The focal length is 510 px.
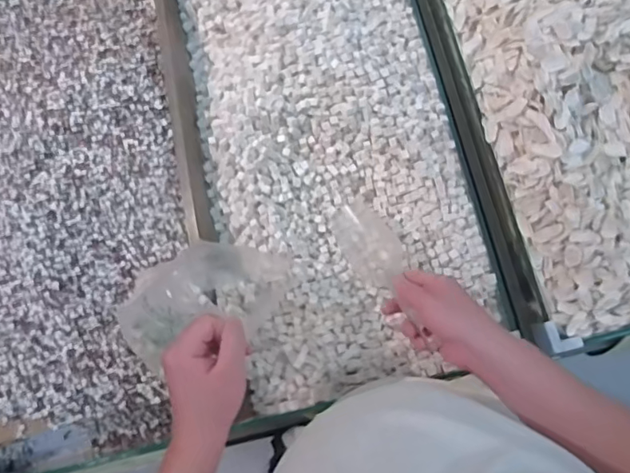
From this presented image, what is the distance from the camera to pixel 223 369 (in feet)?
1.642

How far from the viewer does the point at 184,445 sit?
1.615 feet

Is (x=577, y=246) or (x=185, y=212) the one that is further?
(x=185, y=212)

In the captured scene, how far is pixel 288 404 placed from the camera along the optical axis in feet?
2.289

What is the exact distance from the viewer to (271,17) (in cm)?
72.6

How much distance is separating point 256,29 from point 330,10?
0.371 feet

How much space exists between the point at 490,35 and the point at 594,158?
238 mm

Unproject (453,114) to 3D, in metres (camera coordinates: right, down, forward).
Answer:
(0.220, -0.194, 0.785)

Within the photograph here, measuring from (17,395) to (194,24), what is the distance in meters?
0.588

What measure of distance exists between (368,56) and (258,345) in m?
0.437

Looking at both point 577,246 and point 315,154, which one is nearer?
point 577,246

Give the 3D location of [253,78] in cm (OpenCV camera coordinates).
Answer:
(-8.7, -22.5, 71.7)

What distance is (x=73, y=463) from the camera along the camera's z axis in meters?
0.802

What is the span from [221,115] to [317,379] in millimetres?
389

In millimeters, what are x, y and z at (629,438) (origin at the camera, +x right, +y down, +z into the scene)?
(269, 171, 433)

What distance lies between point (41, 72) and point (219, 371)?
0.566 meters

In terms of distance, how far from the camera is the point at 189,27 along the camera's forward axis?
80.3 cm

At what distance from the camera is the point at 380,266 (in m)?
0.706

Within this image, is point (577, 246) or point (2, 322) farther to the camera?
point (2, 322)

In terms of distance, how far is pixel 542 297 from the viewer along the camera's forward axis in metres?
0.663

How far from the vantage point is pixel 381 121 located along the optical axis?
715 mm
